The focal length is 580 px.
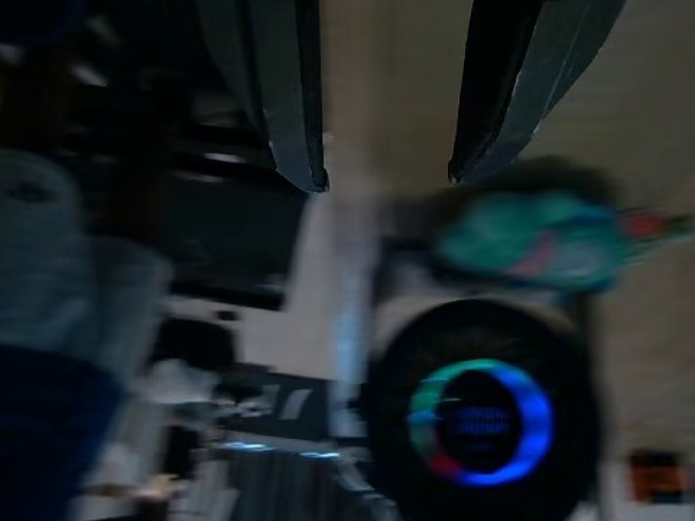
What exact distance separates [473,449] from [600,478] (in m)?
0.063

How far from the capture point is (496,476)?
0.992 feet

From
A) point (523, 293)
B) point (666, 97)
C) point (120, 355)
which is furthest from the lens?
point (120, 355)

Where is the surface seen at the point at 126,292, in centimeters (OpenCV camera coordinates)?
(-35.0, 5.0, 91.6)

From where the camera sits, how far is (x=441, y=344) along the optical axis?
0.306 meters

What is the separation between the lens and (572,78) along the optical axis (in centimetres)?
7.7

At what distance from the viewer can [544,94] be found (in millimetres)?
78

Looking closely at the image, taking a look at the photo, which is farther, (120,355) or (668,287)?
(120,355)

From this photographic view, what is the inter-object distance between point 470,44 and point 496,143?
0.019 meters

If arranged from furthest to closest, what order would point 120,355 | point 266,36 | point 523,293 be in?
point 120,355 > point 523,293 > point 266,36

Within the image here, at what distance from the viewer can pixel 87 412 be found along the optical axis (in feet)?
2.698

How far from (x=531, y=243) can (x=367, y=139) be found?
3.69 inches

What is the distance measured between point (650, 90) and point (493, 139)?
18.6 centimetres

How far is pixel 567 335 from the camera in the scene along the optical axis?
0.978ft

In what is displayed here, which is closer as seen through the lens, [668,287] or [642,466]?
[668,287]

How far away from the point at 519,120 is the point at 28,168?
2.818ft

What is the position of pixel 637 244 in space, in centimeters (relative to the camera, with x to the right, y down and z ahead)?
(16.8, -0.9, 33.8)

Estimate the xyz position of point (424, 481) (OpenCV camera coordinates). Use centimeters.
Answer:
(3.9, 11.3, 29.9)

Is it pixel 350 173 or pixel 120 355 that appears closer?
pixel 350 173

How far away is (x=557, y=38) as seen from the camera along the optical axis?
0.228 feet

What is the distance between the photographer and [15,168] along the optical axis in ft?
2.588

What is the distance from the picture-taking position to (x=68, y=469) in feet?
2.590
